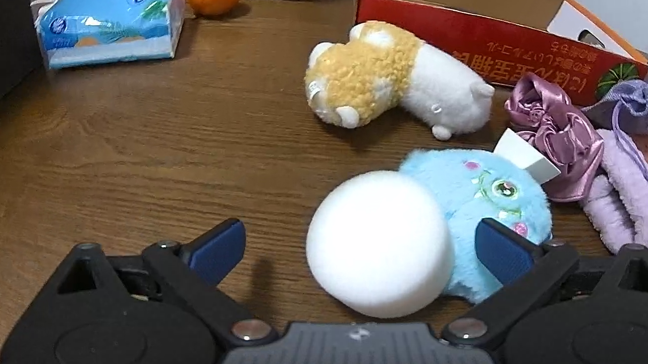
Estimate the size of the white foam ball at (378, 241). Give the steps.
Actual span ≈ 6.2 cm
Opposite edges: (321, 203), (445, 286)
Apparent span = √((445 - 321)² + (286 - 203)²) = 149 px
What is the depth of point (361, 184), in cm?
15.4
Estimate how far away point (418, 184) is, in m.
0.16
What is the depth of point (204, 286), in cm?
7.3
